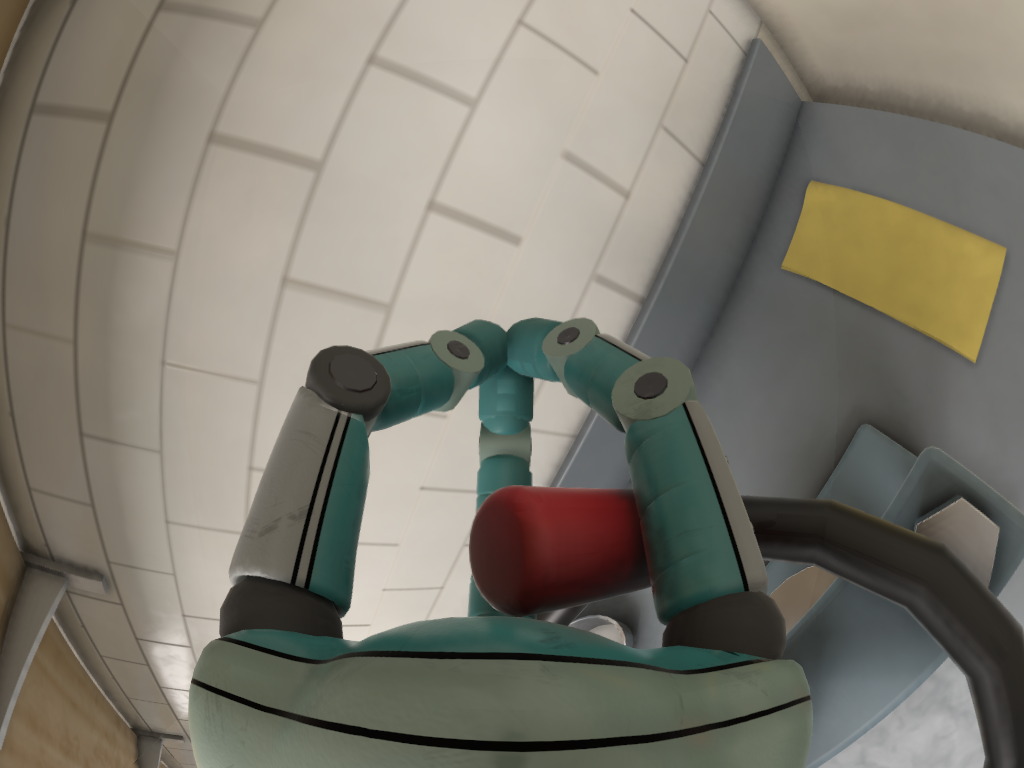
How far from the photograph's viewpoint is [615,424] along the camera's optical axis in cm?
9.0

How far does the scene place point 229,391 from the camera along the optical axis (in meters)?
0.24

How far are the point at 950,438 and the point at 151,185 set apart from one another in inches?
23.02

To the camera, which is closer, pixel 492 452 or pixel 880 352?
pixel 492 452

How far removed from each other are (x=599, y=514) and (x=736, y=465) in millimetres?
370

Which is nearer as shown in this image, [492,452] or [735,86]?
[492,452]

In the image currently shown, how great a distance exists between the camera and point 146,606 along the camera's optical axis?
10.64 inches

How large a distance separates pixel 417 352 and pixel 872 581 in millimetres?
123

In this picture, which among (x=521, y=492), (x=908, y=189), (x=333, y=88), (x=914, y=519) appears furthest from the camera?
(x=908, y=189)

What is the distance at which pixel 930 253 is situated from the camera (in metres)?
0.22

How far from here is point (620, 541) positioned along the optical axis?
6.3cm

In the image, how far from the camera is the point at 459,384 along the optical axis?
106 millimetres

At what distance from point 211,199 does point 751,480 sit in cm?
48.5

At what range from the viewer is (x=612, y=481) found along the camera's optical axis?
1.496 feet

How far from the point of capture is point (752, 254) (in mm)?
382

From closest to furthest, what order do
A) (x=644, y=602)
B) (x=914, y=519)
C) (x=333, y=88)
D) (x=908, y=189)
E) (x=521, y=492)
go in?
(x=521, y=492) → (x=914, y=519) → (x=333, y=88) → (x=908, y=189) → (x=644, y=602)

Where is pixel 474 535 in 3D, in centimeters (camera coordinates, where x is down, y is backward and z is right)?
(2.6, -6.7, -0.6)

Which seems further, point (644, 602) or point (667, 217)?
point (644, 602)

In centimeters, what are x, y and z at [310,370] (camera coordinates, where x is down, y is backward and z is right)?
(-0.3, -7.5, -4.0)

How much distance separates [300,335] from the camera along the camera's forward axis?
0.820ft

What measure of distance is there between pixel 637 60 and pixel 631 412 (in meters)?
0.33

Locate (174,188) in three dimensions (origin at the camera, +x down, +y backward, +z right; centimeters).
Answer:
(-11.6, -16.9, -20.0)

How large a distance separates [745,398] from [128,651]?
2.575 feet
